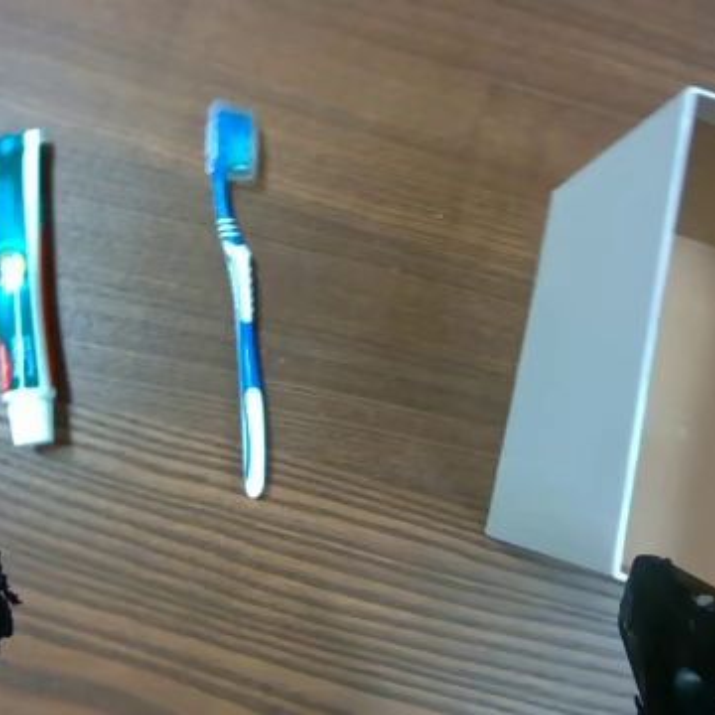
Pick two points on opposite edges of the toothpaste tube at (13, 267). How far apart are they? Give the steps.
Physical span: about 14.2 cm
Endpoints: (8, 137), (22, 444)
Span in pixels = sqrt((22 - 8)^2 + (444 - 137)^2) = 307 px
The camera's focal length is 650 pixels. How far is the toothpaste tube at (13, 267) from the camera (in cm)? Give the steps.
Distance = focal length * physical span / span in pixels = 650 * 14.2 / 307 = 30.1 cm
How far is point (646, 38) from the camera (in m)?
0.363
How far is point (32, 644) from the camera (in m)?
0.276
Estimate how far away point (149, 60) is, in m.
0.319
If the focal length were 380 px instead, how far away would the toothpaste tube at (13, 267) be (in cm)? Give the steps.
Distance = focal length * physical span / span in pixels = 380 * 14.2 / 307 = 17.6 cm
